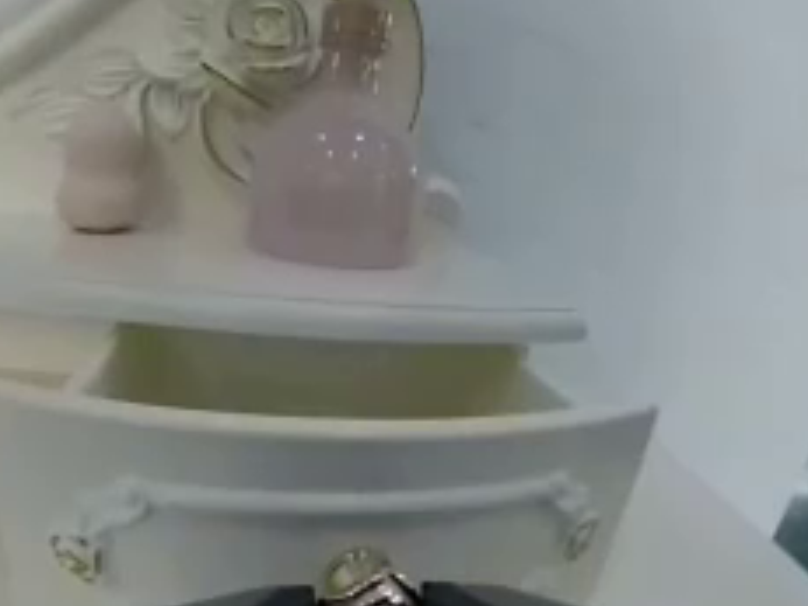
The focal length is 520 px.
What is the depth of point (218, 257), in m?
0.199
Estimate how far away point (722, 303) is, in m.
0.419
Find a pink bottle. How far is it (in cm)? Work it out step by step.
Position in the image: (334, 166)
Endpoints: (265, 129), (409, 138)
Apparent span = √((409 − 265)² + (138 − 129)²) = 144 px
Physical span ≈ 5.9 cm
Distance = focal length × physical span / apparent span = 520 × 5.9 / 144 = 21.3 cm
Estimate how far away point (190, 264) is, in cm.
18.5
